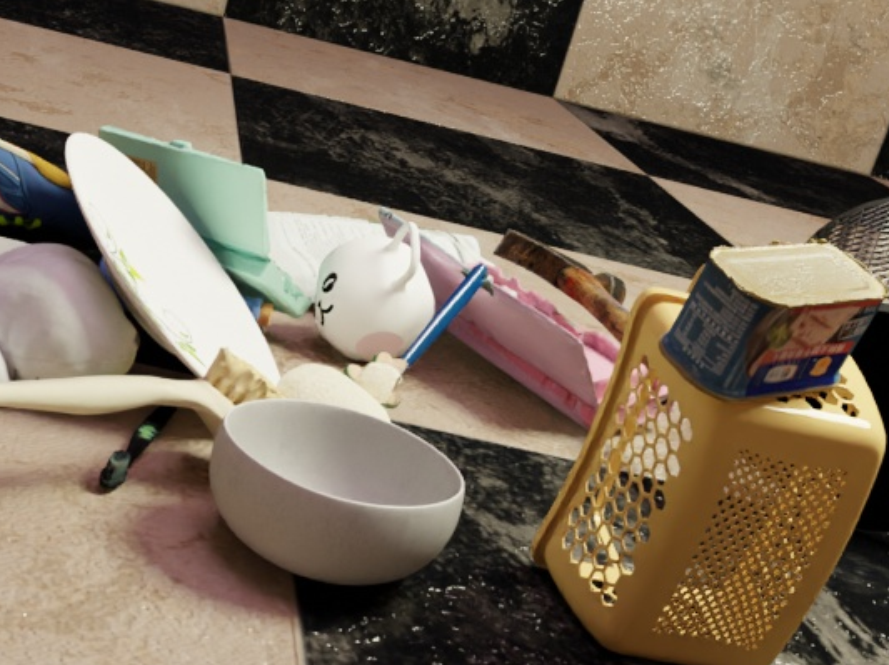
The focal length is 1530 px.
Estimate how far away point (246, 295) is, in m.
1.111
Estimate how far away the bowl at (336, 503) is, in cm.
81.7
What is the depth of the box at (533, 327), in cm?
119.4
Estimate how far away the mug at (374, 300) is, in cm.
114.4
